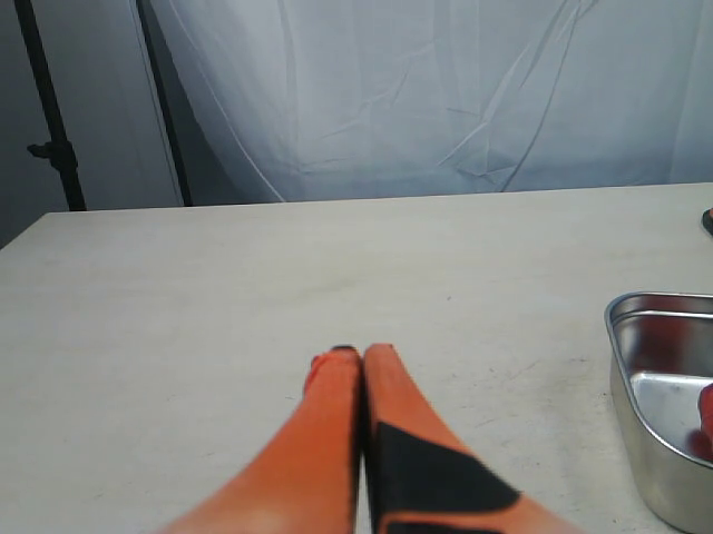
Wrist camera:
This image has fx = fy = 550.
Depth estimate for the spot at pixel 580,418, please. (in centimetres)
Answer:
35.2 centimetres or so.
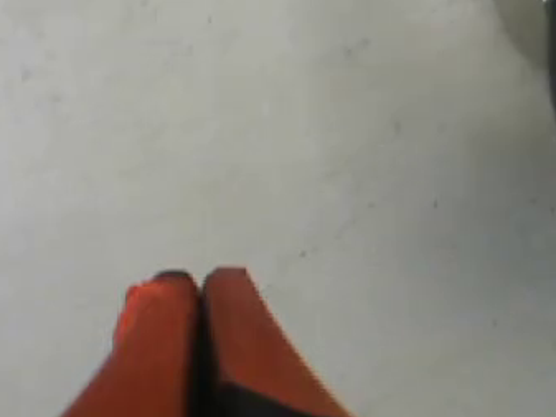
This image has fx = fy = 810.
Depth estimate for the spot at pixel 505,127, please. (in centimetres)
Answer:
20.3 centimetres or so.
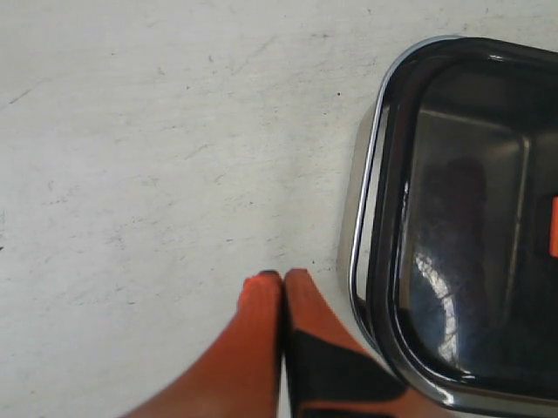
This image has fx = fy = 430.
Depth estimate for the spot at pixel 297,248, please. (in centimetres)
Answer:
23.3 centimetres or so.
